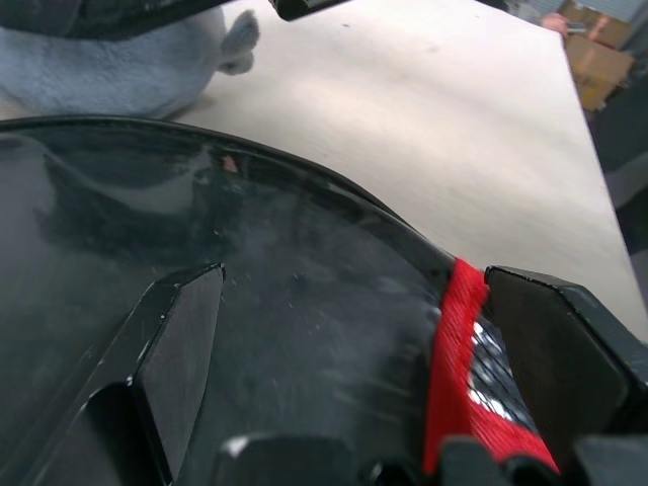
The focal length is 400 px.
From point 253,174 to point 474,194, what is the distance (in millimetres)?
117

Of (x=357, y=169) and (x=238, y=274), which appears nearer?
(x=238, y=274)

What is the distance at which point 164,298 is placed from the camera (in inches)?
2.90

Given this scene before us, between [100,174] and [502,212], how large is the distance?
0.180 metres

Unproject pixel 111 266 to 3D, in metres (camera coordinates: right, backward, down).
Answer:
(-0.063, -0.117, 0.007)

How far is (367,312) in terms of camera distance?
0.128 meters

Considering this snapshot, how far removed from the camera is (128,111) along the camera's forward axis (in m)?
0.162

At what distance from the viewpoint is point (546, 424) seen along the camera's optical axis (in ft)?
0.246

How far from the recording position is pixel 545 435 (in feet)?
0.246

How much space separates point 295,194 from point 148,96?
74 millimetres

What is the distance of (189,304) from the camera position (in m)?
0.078

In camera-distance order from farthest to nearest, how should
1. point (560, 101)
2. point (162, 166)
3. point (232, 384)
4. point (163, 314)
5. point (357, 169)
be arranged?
point (560, 101) > point (357, 169) > point (162, 166) > point (232, 384) > point (163, 314)

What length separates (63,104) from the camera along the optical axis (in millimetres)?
151

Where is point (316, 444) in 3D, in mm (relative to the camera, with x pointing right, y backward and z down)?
(-1, -49, 25)

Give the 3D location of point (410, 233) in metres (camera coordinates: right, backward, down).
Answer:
(0.032, -0.148, -0.004)

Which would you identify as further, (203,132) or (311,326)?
(203,132)

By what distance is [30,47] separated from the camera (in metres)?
0.133

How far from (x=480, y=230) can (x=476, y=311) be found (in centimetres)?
6.9

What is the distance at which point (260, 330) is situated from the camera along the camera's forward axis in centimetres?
11.4

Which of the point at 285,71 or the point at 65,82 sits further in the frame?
the point at 285,71

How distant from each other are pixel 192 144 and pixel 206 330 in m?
0.092

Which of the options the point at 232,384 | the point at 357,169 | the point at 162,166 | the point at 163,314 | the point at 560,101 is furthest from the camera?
the point at 560,101

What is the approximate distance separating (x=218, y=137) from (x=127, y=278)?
7.0 cm
